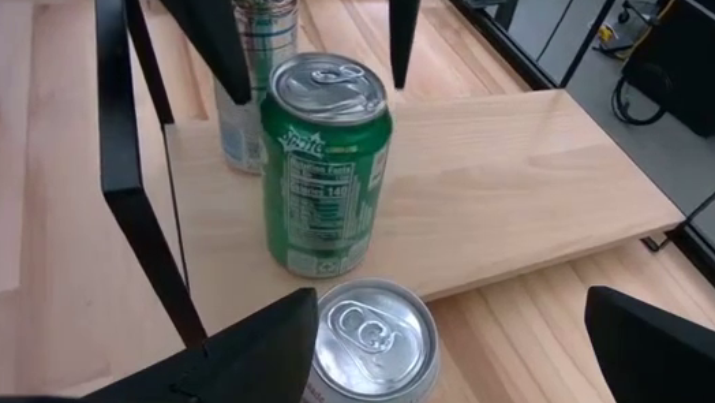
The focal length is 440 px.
**With the silver can seen at (x=242, y=122) as the destination, does the green can seen at (x=326, y=119) travel closer to the camera or farther from the camera?**
Farther.

**Would a finger opening of 1 in be too small for the green can seen at (x=326, y=119)? Yes or no?**
Yes.

